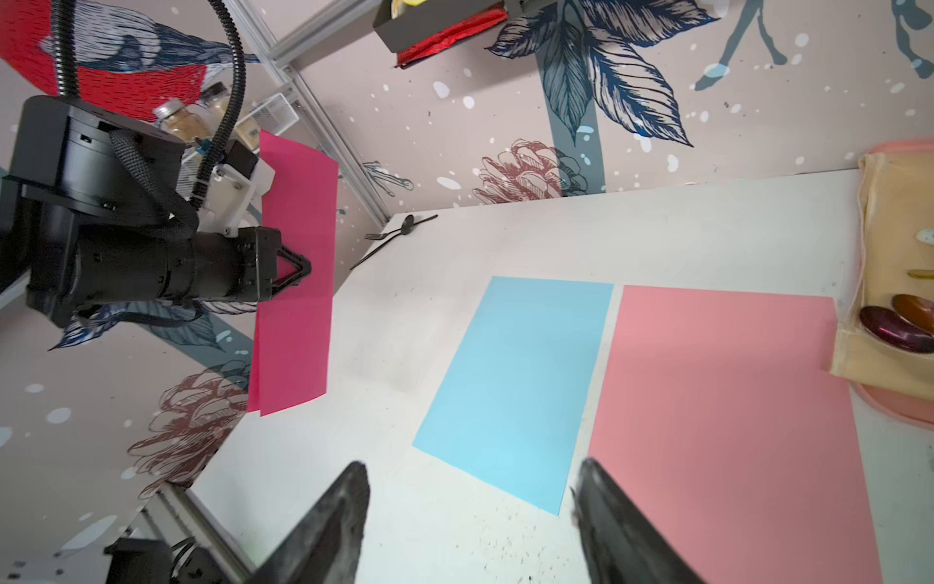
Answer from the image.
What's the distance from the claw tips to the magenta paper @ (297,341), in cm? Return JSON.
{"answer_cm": 35.1}

